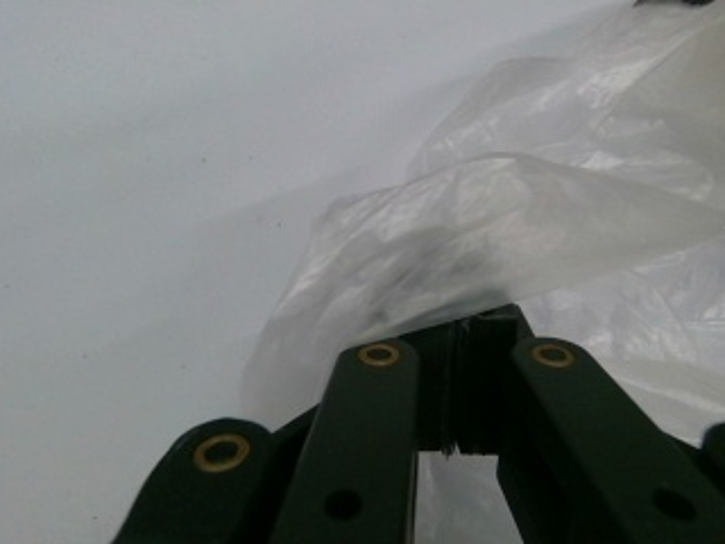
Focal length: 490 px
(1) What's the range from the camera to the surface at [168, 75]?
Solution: Its depth is about 135 millimetres.
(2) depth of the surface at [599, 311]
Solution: That's 100 millimetres.
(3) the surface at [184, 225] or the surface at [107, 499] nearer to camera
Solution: The surface at [107, 499], I think.
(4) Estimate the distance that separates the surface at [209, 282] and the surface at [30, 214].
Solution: Straight line: 44 millimetres.
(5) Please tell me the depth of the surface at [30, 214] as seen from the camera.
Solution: It's roughly 116 millimetres from the lens.
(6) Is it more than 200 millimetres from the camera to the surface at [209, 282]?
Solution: no
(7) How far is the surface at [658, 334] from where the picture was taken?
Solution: Estimated at 99 millimetres.
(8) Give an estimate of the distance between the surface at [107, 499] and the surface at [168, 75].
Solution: roughly 105 millimetres
